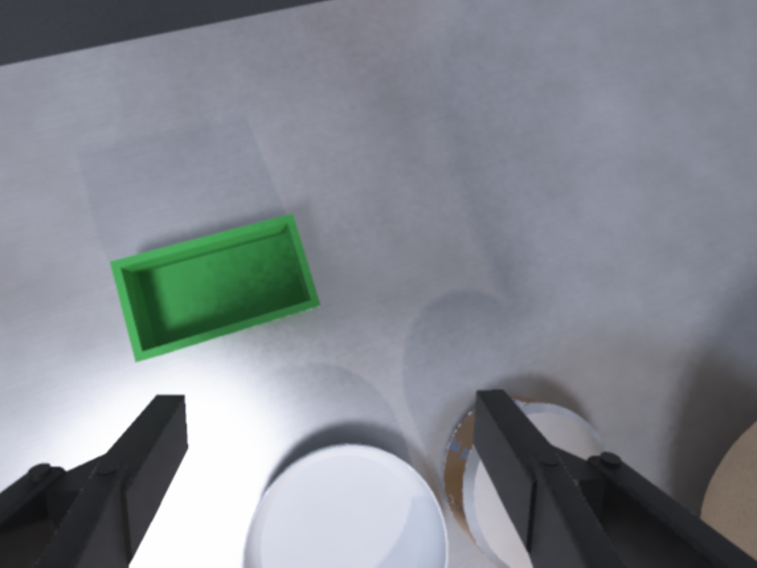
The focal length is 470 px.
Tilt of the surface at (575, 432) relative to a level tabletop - 0 deg
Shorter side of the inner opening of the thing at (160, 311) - 4.0 cm
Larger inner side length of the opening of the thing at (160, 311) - 8.0 cm
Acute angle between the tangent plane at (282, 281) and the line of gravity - 90 deg
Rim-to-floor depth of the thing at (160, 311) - 2.9 cm
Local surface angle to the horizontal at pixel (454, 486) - 90 deg
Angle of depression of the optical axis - 76 deg
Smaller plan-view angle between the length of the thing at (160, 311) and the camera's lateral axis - 18 deg
